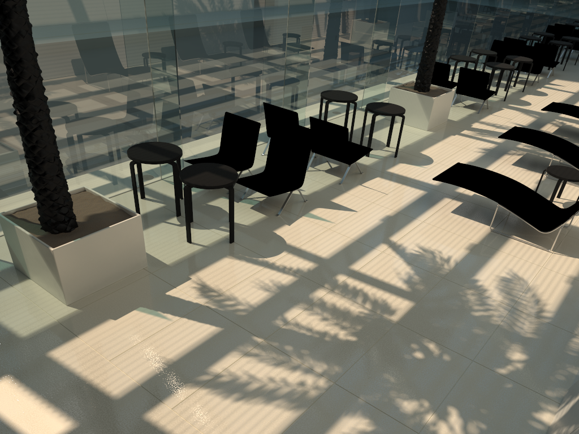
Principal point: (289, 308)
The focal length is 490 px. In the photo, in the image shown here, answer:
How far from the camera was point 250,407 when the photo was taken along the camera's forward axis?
4040 millimetres

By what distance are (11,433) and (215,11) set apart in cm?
607

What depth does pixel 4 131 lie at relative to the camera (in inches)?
211

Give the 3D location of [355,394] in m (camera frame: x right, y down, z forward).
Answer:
(0.57, 0.73, 4.24)

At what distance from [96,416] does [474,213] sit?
584 cm

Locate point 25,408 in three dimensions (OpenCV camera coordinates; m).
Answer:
(-2.08, 0.79, 3.88)

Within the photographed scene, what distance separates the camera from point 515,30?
15.8m

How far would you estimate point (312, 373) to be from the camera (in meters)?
4.39

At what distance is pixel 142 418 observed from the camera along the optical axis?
388cm

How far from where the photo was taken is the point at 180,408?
398cm

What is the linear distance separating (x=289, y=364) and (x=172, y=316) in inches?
51.5

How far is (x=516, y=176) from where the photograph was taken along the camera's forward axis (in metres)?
8.47

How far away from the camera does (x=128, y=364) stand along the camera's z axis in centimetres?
433

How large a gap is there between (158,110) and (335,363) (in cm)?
449

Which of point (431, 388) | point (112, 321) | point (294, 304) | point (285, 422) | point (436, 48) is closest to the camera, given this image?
point (285, 422)

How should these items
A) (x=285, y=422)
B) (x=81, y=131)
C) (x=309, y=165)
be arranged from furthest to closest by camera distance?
(x=309, y=165) > (x=81, y=131) > (x=285, y=422)

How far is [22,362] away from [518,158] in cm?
885

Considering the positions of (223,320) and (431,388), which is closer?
(431,388)

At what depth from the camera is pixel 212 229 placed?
6322 mm

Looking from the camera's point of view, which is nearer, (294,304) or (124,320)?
(124,320)

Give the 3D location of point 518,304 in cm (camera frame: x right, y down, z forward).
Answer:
(253, -5, 546)

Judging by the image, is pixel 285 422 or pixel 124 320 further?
pixel 124 320

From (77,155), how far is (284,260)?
2.94m
